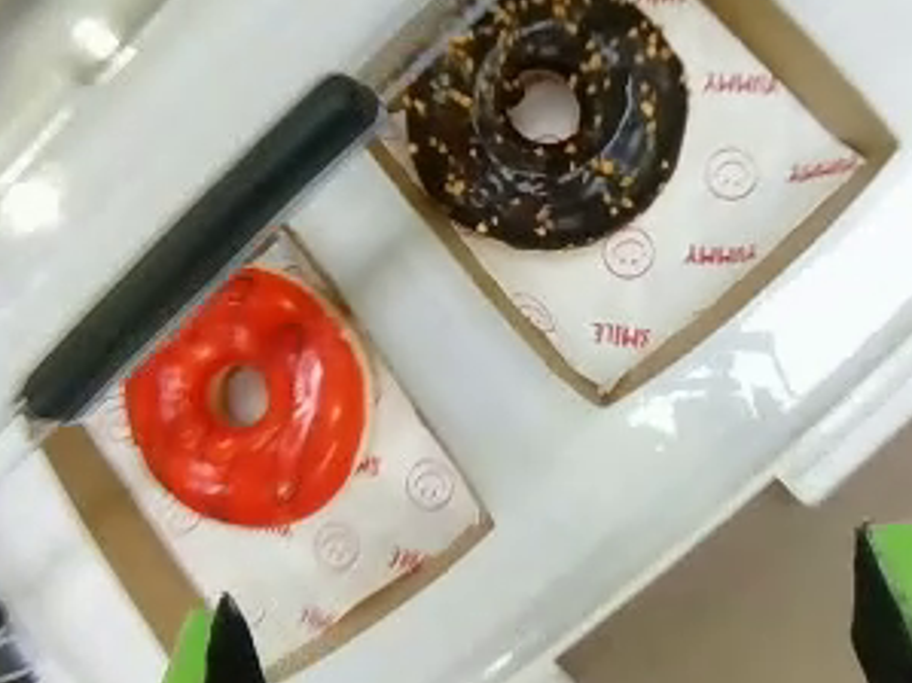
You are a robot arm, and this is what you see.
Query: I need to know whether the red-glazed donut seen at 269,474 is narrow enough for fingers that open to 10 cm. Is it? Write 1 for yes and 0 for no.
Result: 1
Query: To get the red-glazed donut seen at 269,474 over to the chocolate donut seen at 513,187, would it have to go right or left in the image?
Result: right
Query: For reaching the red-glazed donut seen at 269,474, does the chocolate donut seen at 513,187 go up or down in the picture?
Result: down
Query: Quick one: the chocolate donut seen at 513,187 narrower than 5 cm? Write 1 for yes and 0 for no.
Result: 0
